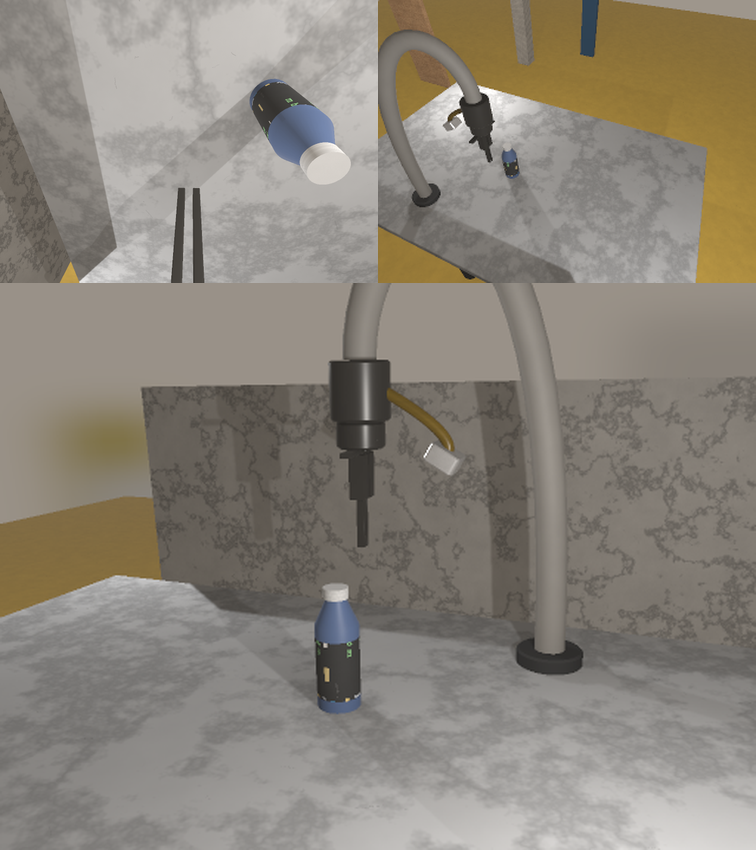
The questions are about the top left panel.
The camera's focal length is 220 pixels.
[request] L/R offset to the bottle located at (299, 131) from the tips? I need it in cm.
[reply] Right 8.9 centimeters.
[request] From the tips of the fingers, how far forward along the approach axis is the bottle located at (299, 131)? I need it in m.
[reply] 0.053 meters.
